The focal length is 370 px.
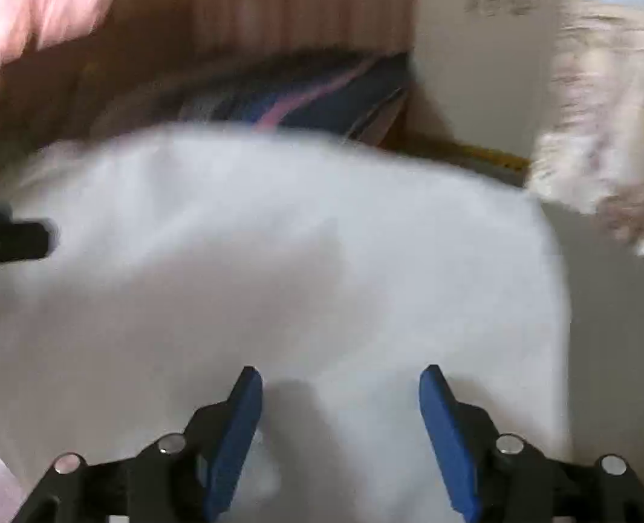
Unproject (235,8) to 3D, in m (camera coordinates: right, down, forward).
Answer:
(-0.794, -2.265, 2.714)

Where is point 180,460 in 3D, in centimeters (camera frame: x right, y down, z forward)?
(-3.0, 4.1, 6.5)

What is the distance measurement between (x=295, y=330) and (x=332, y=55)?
243.4 centimetres

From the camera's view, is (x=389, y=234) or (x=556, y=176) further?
(x=556, y=176)

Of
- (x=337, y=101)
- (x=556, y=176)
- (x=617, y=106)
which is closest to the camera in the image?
(x=617, y=106)

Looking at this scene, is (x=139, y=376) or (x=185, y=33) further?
(x=185, y=33)

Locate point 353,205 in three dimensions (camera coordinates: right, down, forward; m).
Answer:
(0.019, -0.033, 0.220)

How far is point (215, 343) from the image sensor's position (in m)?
0.15

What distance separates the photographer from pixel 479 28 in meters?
1.77

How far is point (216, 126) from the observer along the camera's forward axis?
3.903 ft

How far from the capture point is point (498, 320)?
15.2cm

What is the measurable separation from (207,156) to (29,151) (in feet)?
7.61

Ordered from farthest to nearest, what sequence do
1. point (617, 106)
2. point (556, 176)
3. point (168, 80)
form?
point (168, 80)
point (556, 176)
point (617, 106)

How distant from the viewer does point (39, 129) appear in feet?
5.12

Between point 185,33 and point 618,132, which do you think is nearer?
point 618,132

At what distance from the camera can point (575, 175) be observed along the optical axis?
0.33m

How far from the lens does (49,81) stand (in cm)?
176.4

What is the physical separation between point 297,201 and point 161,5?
11.481ft

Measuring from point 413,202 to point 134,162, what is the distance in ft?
0.70

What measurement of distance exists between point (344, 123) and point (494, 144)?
4.927ft

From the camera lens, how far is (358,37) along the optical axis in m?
2.59

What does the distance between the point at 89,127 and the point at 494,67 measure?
2237mm

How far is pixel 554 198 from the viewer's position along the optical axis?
1.201 ft
